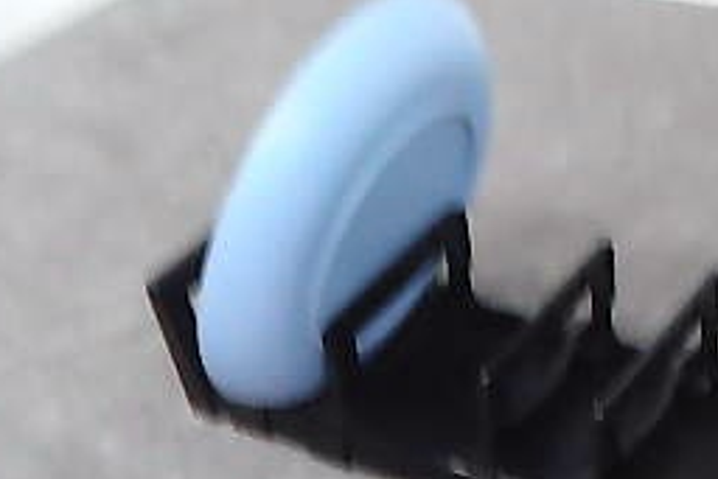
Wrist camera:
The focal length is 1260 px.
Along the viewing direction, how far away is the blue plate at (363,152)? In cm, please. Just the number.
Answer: 49.6
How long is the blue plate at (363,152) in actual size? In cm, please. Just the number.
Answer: 18.5
